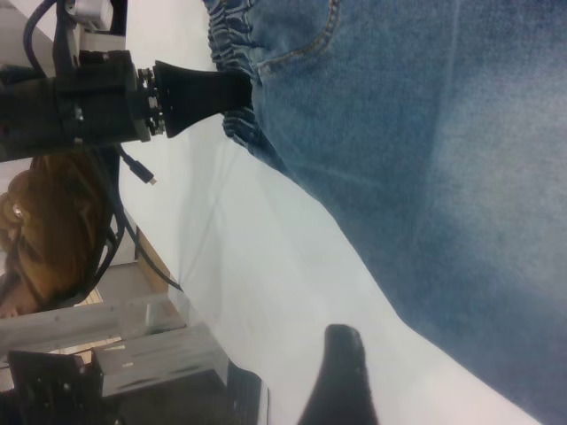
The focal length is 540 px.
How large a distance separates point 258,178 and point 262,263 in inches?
3.03

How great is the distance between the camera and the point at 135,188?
784mm

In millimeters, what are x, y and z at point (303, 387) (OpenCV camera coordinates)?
(20, 139, 440)

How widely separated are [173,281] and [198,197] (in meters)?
0.14

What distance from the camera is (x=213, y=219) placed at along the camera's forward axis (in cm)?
56.9

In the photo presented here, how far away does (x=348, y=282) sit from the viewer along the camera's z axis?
382 mm

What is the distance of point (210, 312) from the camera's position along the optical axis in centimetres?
59.4

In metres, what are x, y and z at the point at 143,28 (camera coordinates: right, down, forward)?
(-0.176, -0.245, 0.705)

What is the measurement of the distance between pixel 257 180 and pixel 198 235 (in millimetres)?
152

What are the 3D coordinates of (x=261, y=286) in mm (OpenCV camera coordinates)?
(-16, 63, 489)

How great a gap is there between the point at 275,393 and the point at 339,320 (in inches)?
5.13

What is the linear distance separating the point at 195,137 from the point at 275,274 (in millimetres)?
206

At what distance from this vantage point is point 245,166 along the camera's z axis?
1.637ft

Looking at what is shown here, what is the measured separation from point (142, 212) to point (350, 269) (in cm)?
46.3

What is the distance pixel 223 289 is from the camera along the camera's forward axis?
560mm

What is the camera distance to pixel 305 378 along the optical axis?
0.44 m

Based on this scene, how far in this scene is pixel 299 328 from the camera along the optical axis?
0.44m

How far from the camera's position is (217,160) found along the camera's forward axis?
1.801 ft
